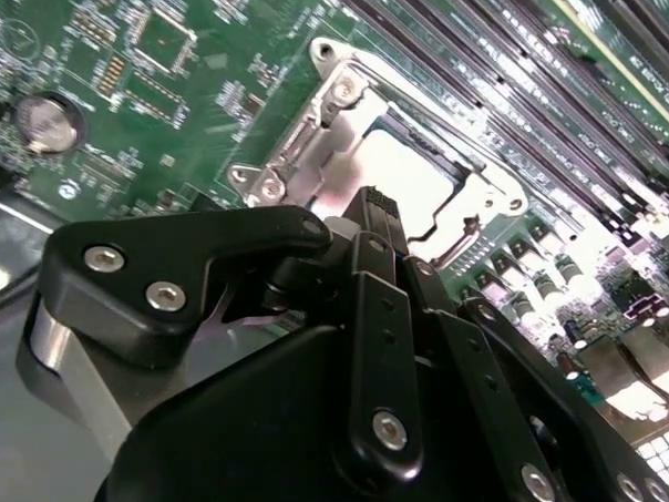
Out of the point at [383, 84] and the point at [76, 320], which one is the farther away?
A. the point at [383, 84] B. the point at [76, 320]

A

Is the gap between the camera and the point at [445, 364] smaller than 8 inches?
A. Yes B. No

A

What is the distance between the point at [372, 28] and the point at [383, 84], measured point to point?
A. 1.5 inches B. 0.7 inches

B

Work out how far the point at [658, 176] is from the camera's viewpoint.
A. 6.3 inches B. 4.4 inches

A

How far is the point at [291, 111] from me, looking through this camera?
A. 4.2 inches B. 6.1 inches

B

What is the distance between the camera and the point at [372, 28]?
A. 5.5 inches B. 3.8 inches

A

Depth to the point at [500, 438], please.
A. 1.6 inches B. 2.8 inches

B

